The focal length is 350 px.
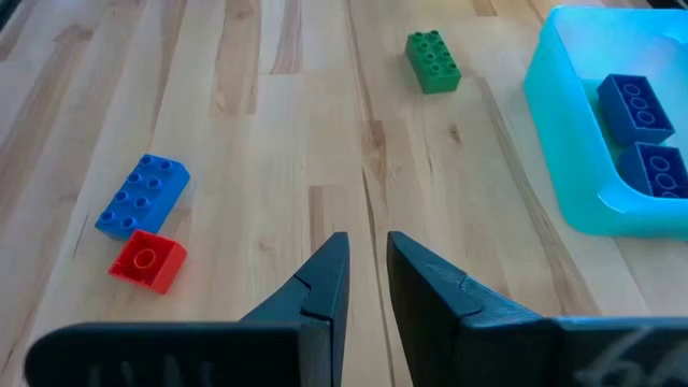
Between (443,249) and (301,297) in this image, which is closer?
(301,297)

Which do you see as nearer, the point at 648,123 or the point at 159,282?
the point at 159,282

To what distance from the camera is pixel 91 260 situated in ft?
0.79

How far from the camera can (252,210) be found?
26.2 centimetres

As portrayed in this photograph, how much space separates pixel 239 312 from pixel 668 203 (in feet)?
0.86

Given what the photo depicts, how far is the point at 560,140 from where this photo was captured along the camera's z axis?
261 millimetres

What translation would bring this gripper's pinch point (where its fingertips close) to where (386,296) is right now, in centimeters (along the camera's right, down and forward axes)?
(1.8, 5.0, 12.1)

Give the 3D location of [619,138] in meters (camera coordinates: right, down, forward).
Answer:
(0.231, -0.044, 0.289)

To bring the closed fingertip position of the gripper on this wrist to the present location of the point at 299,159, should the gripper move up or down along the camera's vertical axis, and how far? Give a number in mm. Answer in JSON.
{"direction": "up", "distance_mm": 44}

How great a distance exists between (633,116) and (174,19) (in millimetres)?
453

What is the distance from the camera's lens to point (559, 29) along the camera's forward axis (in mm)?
293

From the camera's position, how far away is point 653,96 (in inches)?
11.44

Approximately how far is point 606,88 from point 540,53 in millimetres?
72

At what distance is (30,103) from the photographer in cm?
31.5

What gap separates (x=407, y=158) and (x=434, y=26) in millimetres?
183

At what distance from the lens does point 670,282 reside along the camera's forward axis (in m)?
0.24

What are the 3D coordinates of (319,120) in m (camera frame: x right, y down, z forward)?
(-0.020, -0.062, 0.308)

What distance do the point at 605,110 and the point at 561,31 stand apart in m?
0.08

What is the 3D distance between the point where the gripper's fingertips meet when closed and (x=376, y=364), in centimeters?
13.1

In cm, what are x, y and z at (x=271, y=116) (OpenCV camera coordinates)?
(-6.3, -6.6, 31.0)

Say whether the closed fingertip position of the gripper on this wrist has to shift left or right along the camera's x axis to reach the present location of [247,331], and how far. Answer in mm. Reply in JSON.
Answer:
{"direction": "left", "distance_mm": 20}

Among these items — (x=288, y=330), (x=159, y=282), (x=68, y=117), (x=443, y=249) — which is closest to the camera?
(x=288, y=330)

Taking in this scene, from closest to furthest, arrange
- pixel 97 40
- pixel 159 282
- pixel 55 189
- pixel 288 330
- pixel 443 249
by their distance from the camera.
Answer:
pixel 288 330 → pixel 159 282 → pixel 443 249 → pixel 55 189 → pixel 97 40

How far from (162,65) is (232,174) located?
0.16 meters

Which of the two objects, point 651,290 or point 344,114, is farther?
point 344,114

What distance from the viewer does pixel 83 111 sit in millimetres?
311

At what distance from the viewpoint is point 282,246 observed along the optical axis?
9.72 inches
